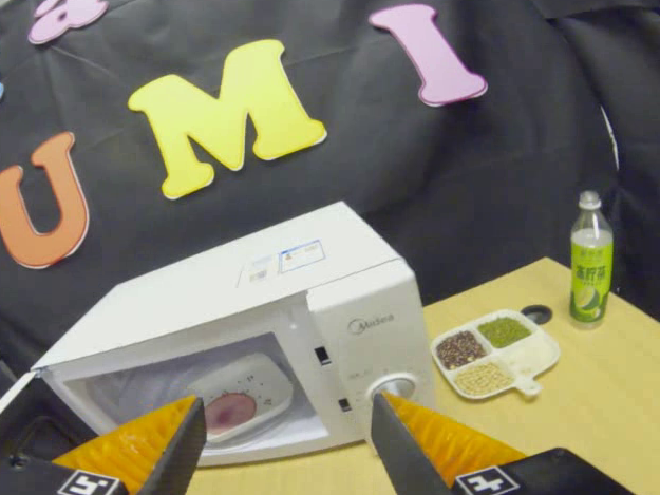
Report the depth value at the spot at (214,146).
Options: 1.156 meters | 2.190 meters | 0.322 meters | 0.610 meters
0.610 meters
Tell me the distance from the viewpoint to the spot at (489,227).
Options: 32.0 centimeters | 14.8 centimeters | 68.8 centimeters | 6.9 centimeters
68.8 centimeters
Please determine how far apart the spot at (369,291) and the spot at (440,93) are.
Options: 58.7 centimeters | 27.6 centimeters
58.7 centimeters
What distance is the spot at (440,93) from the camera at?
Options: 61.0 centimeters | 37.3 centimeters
61.0 centimeters
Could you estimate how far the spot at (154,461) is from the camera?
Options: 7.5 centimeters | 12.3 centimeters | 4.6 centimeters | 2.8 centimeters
7.5 centimeters
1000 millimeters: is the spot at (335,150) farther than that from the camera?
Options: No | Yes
No
